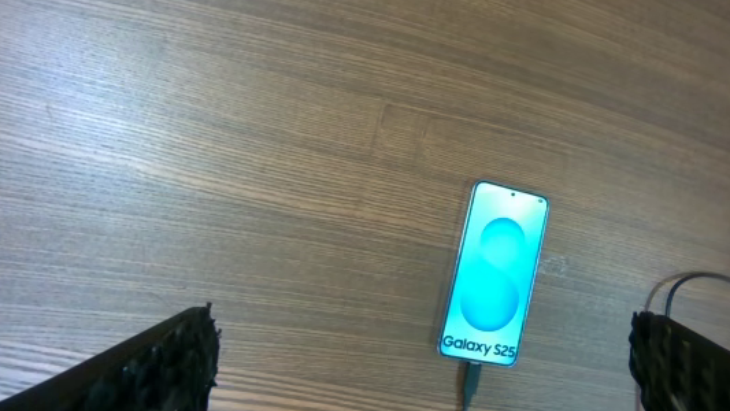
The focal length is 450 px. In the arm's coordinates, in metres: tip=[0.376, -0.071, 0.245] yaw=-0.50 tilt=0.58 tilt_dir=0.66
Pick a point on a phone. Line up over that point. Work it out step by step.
Phone: pixel (506, 219)
Going straight down, the gripper lands at: (346, 243)
Offset right in the image ≈ 0.132 m
Offset up in the image ≈ 0.019 m
Image right, in the arm's axes = (cos(yaw), sin(yaw)) = (cos(-0.50), sin(-0.50)) = (0.878, -0.479)
Image up, in the arm's axes = (-sin(yaw), cos(yaw)) = (0.479, 0.878)
Move = offset right × image right + offset up × image up = 0.132 × (0.878, -0.479) + 0.019 × (0.479, 0.878) = (0.125, -0.047) m
Goal = tip + move = (0.376, -0.071) + (0.125, -0.047) = (0.501, -0.118) m
Distance to move = √(0.125² + (-0.047)²) = 0.134 m
Lined up already (within 0.02 m)? 0.134 ≥ 0.02, so no
